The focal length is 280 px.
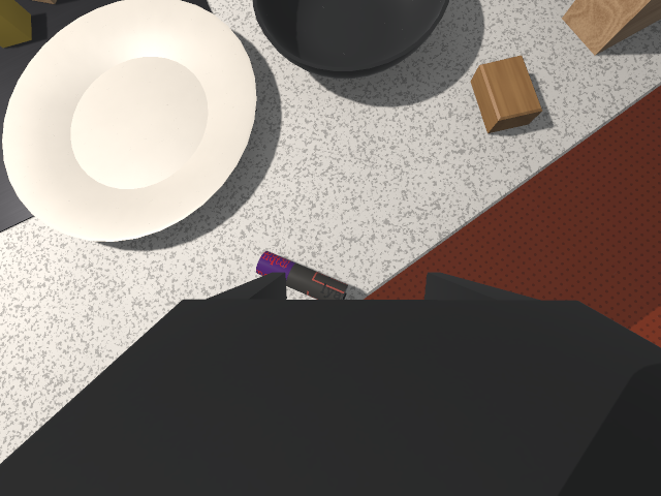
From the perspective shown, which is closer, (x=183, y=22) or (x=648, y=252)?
(x=183, y=22)

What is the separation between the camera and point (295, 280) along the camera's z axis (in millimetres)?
194

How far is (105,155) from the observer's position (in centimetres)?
23.7

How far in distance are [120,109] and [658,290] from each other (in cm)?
131.1

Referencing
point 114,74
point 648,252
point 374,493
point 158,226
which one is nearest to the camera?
point 374,493

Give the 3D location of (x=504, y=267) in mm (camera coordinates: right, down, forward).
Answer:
(542, 59, 871)

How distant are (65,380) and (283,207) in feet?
0.698

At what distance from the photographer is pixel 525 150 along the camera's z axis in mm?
214

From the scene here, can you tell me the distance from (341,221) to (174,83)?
7.55 inches

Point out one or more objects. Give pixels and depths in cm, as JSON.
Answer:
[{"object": "bowl", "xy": [347, 32], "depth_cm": 23.9}, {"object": "block", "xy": [505, 94], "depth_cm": 20.2}, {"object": "plate", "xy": [129, 119], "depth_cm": 24.1}, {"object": "battery", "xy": [303, 278], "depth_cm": 19.3}]

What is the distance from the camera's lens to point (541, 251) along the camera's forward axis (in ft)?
2.851

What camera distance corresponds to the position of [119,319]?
21.8cm

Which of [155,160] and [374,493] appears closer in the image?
[374,493]

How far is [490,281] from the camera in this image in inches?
34.14

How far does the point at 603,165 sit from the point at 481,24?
100.2 cm

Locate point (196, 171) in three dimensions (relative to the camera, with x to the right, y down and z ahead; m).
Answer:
(-0.106, -0.061, 0.221)

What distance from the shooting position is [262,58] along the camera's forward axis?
0.809 feet

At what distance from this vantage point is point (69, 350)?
0.217 meters
